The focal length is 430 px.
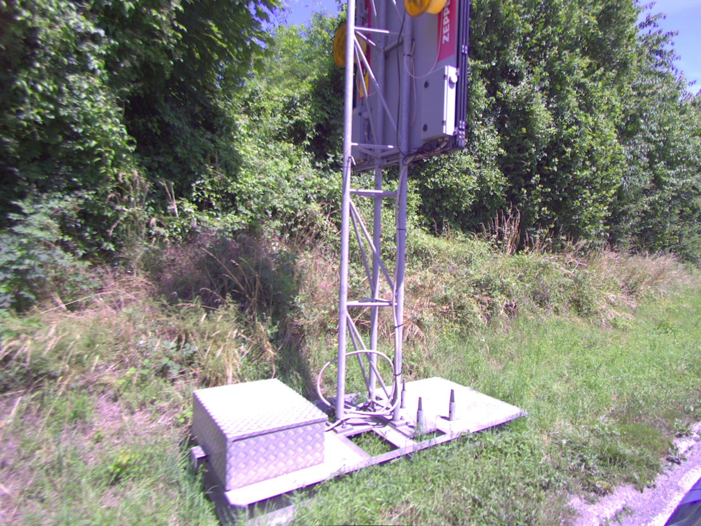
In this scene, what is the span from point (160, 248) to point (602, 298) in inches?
329

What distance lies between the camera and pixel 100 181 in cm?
451

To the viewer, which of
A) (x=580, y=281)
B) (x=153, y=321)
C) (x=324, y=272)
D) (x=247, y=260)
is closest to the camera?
(x=153, y=321)

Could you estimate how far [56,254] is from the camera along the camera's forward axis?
14.3ft

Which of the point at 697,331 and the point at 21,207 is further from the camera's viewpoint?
the point at 697,331

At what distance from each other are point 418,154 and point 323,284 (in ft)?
8.50

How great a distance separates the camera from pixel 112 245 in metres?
4.67

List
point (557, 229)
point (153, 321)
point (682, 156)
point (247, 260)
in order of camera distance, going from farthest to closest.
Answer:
1. point (682, 156)
2. point (557, 229)
3. point (247, 260)
4. point (153, 321)

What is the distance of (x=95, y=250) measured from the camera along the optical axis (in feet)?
16.2

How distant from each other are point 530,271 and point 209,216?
5.72 meters

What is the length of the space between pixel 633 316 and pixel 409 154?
29.2 feet

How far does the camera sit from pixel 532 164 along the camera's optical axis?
9156 millimetres

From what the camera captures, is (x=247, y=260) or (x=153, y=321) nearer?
(x=153, y=321)

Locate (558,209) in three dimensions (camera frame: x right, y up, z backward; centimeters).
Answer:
(464, 114, -946)

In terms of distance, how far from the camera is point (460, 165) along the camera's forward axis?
27.5 ft

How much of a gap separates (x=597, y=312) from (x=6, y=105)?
1008 cm

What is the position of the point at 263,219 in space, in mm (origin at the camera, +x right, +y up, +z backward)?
(-1265, 608, -6384)

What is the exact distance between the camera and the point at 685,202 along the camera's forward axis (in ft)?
61.0

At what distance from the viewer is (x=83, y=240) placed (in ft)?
15.2

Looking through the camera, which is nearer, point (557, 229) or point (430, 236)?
point (430, 236)

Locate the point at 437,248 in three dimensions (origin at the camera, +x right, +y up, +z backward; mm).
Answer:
(1527, 243, -7492)

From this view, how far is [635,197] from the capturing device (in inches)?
599

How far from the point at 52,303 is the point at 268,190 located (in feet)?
9.53
